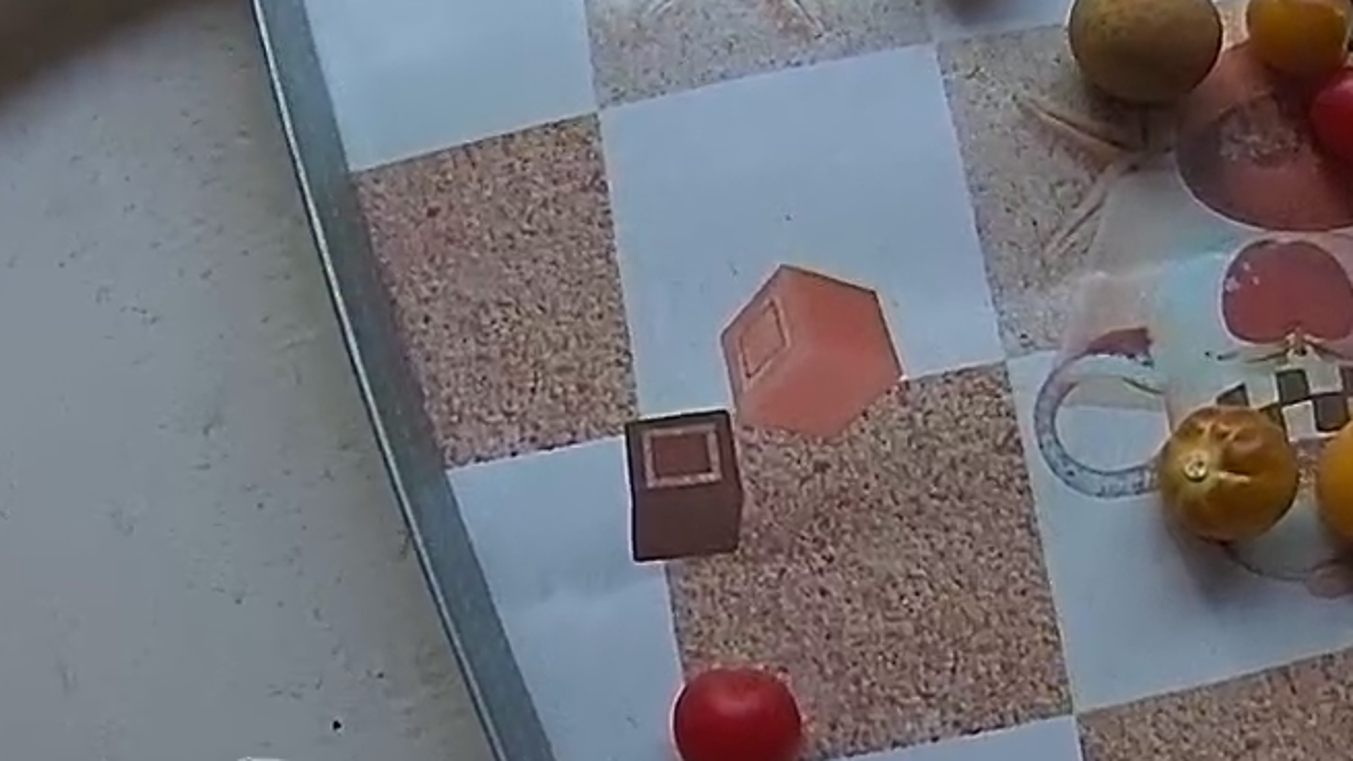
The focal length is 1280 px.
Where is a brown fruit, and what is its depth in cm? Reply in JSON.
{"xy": [1149, 38], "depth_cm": 21.3}
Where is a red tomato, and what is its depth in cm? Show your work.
Pixel: (737, 716)
Edges: (673, 732), (803, 732)
Size in pixels = 803 - 673 = 130 px
Actual size ≈ 2.1 cm
Distance from the camera = focal length * actual size / size in pixels = 1280 * 2.1 / 130 = 20.7 cm
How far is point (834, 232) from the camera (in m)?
0.231
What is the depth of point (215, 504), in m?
0.221
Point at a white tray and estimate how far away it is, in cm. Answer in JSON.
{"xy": [15, 493], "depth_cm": 22.3}
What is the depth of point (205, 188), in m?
0.235
